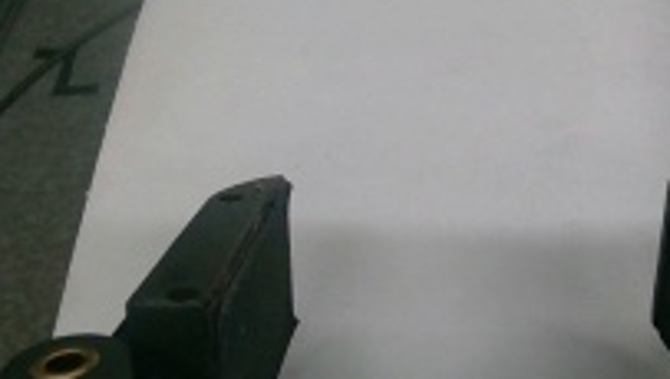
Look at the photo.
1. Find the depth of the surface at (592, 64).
14.5 cm.
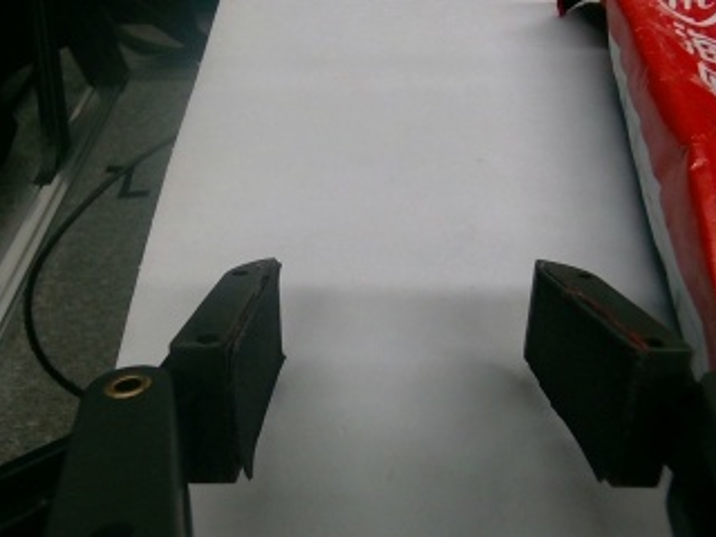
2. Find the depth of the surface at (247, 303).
8.1 cm.
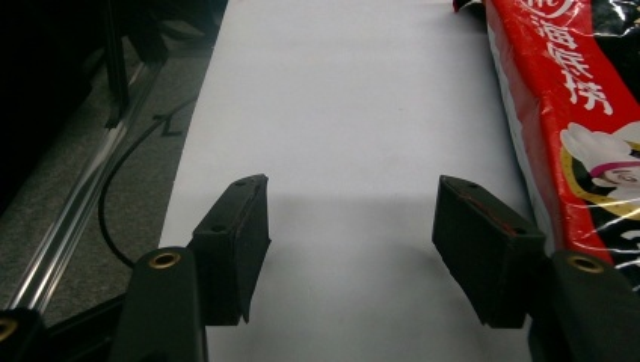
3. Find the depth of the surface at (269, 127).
15.0 cm.
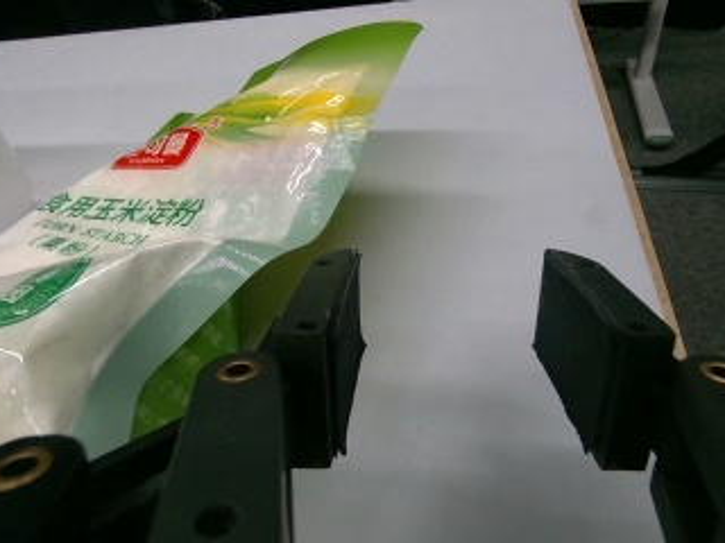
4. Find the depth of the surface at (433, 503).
11.8 cm.
